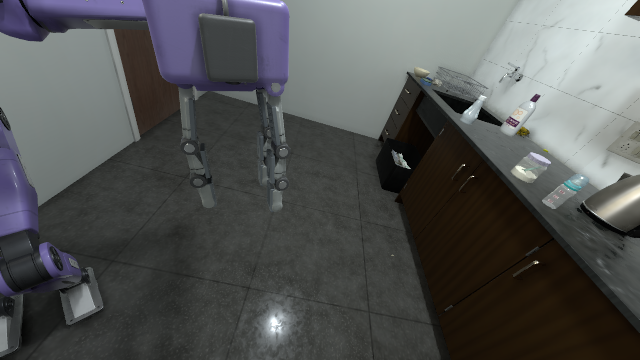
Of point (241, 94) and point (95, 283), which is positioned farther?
point (241, 94)

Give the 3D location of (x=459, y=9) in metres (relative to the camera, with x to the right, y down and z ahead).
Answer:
(1.177, -1.439, 1.938)

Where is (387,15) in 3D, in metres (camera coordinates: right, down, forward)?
(0.587, -1.431, 1.998)

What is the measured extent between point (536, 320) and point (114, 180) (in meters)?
2.006

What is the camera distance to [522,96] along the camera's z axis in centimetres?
162.0

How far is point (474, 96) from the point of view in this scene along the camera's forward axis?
2048 millimetres

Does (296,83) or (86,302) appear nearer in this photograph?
(86,302)

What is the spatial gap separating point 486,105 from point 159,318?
256.3cm

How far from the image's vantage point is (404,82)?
91.41 inches

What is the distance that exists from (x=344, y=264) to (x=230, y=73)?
129.9 centimetres

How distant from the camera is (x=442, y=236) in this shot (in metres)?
1.226

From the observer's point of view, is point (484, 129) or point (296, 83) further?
point (296, 83)

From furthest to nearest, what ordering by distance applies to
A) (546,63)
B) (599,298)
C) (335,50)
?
(335,50)
(546,63)
(599,298)

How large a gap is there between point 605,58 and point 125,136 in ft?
9.239

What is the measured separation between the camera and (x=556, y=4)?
5.065 ft

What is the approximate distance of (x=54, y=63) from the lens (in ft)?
3.330

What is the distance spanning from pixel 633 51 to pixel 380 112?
166.1cm

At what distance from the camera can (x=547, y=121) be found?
140.5cm

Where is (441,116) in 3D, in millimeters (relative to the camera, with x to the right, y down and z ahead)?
(853, -446, 1613)

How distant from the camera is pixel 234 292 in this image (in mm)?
1044

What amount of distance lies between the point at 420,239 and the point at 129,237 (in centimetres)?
156.6

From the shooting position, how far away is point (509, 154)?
1132mm

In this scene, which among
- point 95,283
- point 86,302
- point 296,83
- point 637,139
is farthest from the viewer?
point 296,83
